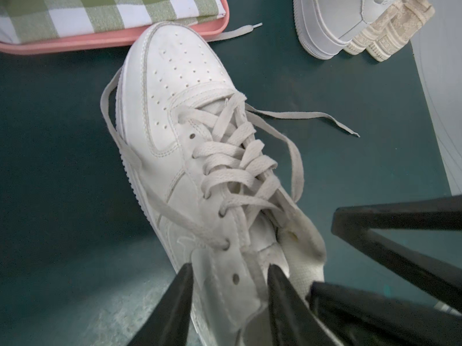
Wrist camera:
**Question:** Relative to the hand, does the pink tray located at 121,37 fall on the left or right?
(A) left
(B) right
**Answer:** (A) left

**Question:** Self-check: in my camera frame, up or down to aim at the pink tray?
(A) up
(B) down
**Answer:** (A) up

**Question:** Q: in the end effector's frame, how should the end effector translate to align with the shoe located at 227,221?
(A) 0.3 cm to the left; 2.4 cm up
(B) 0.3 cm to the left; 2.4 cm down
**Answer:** (A) 0.3 cm to the left; 2.4 cm up

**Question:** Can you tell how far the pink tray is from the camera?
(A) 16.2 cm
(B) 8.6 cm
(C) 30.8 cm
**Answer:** (A) 16.2 cm

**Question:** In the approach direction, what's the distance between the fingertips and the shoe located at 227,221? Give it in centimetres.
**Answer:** 1.2 cm

